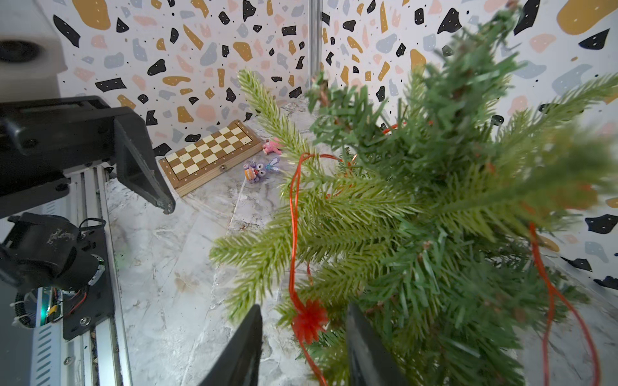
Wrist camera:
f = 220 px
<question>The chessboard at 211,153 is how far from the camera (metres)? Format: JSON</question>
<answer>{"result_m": 0.572}</answer>
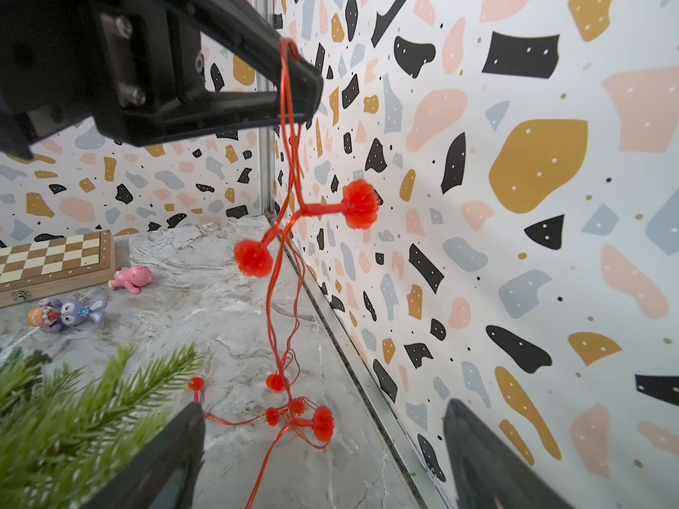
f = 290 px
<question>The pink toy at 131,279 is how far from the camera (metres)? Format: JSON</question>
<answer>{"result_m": 0.472}</answer>
